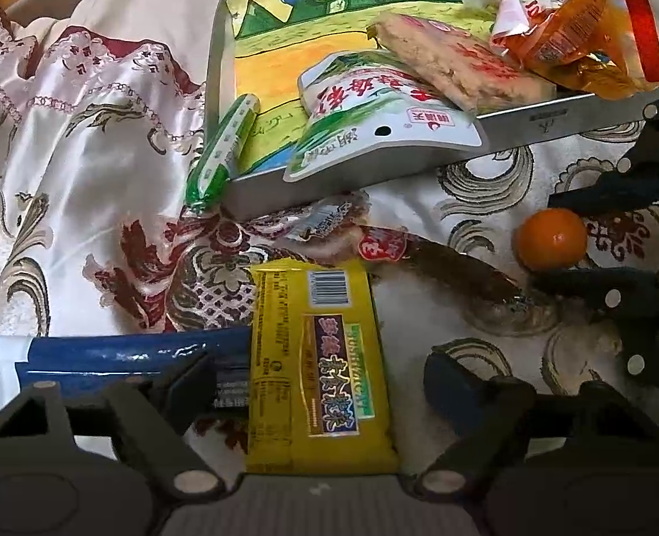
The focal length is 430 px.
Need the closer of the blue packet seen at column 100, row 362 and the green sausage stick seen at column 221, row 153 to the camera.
Going with the blue packet.
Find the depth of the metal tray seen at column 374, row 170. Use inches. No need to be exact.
About 9 in.
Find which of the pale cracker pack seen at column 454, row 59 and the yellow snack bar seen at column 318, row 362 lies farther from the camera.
The pale cracker pack, by depth.
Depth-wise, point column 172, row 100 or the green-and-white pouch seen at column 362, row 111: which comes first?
The closer one is the green-and-white pouch seen at column 362, row 111.
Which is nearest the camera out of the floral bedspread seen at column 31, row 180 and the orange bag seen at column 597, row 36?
The closer one is the orange bag.
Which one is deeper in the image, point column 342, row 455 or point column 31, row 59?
I think point column 31, row 59.
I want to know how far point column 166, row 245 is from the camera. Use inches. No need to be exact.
Looks like 9 in.
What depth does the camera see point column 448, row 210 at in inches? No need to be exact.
About 8 in from the camera.
